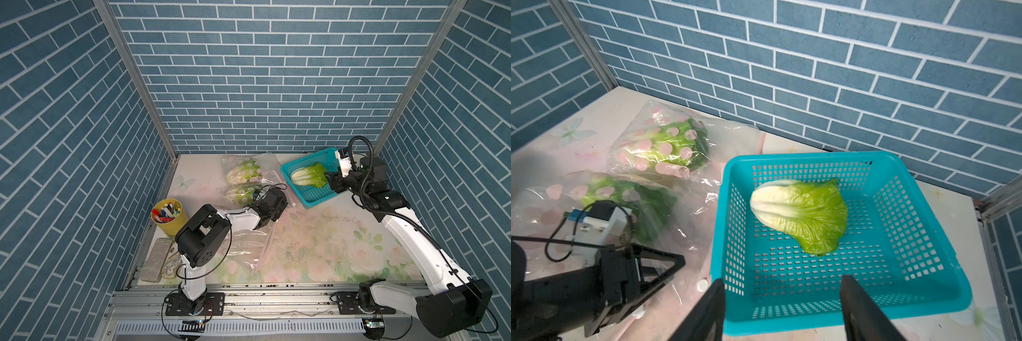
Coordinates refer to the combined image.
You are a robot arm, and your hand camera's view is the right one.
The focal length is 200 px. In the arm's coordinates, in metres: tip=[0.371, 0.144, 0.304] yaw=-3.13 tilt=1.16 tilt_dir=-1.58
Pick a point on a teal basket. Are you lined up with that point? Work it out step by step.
Teal basket: pixel (890, 233)
Where the gripper would land if it went straight down: (771, 321)
Error right in the image ≈ 0.237 m
Error up in the image ≈ 0.145 m
Image right, in the arm's axes = (cos(yaw), sin(yaw)) = (cos(-3.13), sin(-3.13)) = (-1.000, -0.012)
Image up, in the arm's axes = (-sin(yaw), cos(yaw)) = (0.012, -1.000)
Move = error right * image right + error up * image up = 0.237 * (-1.000, -0.012) + 0.145 * (0.012, -1.000) = (-0.235, -0.148) m
New position = tip + move = (0.371, 0.144) + (-0.235, -0.148) = (0.136, -0.004) m
Length of the move = sqrt((-0.235)^2 + (-0.148)^2) = 0.278 m
Lined up (within 0.02 m)? 0.278 >= 0.02, so no
